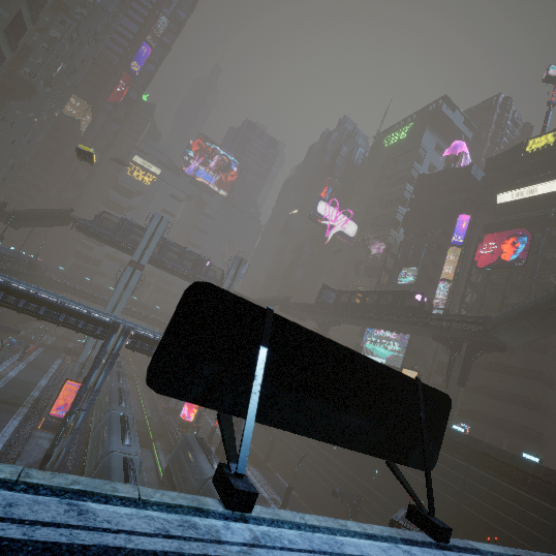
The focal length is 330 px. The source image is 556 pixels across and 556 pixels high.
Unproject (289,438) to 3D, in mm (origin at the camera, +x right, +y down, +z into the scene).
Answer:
(1733, 22201, 45371)

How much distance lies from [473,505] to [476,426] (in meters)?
14.3

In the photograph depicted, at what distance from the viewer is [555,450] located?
3371 cm

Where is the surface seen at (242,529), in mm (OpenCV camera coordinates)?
(-437, 3148, 4124)

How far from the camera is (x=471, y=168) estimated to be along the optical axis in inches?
2110

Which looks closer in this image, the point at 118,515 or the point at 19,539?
the point at 19,539

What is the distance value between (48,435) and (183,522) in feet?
117

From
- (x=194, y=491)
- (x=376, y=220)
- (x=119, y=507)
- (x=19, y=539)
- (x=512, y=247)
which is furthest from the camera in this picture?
(x=376, y=220)

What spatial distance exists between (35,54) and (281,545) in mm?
84144

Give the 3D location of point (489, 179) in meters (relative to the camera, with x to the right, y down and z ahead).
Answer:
(32.54, -15.13, 49.59)

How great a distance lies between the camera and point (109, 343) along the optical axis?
27.0m

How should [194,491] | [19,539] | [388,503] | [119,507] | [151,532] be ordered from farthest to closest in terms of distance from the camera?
[388,503], [194,491], [119,507], [151,532], [19,539]

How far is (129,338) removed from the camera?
95.5 feet

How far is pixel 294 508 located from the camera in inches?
1390

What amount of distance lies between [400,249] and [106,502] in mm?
59267

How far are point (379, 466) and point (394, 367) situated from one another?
742 inches

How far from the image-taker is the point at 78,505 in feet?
11.4

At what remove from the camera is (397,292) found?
41.1m

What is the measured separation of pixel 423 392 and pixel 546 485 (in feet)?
72.6

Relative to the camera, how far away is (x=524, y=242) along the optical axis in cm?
3877

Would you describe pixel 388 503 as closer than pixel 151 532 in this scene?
No

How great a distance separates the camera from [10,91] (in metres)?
62.5

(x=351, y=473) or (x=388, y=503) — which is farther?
(x=351, y=473)
